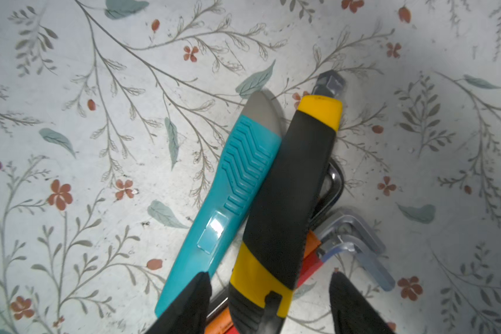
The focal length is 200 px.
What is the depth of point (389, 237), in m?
0.139
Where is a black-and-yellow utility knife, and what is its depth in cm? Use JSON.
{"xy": [266, 270], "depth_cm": 11.2}
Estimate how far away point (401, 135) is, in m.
0.142
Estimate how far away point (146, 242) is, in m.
0.140
